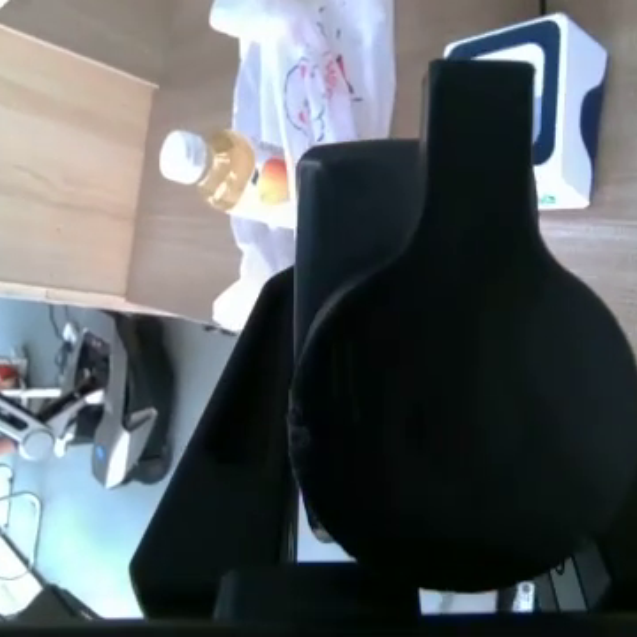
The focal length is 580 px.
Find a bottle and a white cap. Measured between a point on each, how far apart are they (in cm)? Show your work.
Bottle: pixel (227, 165), depth ≈ 47.0 cm
White cap: pixel (184, 156), depth ≈ 45.3 cm
Difference in the image plane ≈ 3.0 cm
Depth difference = 47.0 − 45.3 = 1.7 cm
Total distance = √(difference in the image plane² + depth difference²) = √(3.0² + 1.7²) = 3.4 cm
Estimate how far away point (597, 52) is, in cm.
37.7
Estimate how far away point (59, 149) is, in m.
0.785
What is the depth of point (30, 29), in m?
0.720
